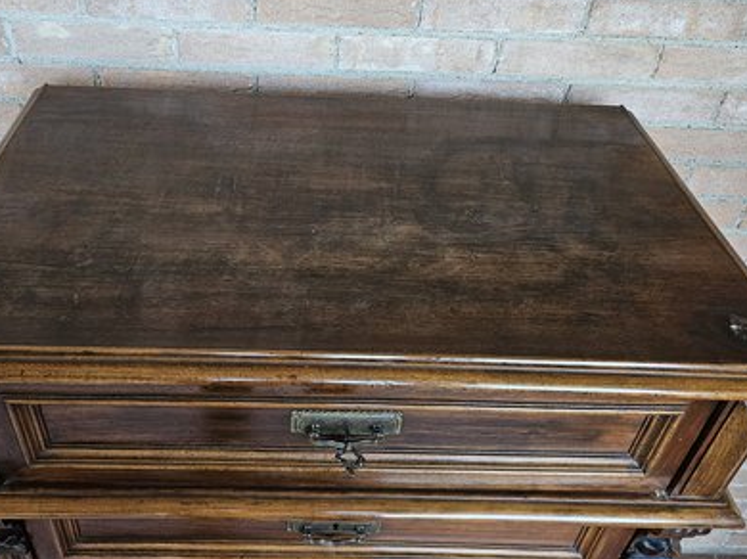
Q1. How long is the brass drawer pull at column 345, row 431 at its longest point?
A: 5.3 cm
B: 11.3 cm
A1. B

